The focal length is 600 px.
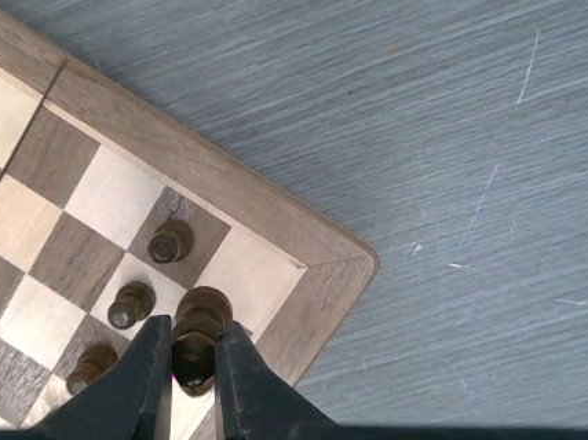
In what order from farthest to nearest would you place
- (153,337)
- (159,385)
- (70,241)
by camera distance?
(70,241), (153,337), (159,385)

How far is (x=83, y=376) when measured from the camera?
20.8 cm

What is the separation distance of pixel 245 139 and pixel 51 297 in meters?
0.103

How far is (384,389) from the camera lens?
0.855 ft

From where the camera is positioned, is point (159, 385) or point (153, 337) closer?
point (159, 385)

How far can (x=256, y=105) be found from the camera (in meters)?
0.250

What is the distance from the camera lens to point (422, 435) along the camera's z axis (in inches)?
1.34

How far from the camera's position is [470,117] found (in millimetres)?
253

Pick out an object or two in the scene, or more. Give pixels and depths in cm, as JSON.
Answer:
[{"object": "board", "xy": [211, 173], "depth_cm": 22.6}]

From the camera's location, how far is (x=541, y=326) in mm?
260

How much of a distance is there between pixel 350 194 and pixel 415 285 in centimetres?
4.7

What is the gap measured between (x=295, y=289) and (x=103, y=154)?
0.297ft

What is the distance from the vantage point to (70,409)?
0.082 metres

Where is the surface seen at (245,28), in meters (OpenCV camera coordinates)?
(-0.020, -0.078, 0.247)

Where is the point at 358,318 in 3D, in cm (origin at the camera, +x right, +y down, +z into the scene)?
(2.7, 4.2, 25.8)

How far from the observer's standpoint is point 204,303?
0.167 meters

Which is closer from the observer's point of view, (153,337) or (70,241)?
(153,337)
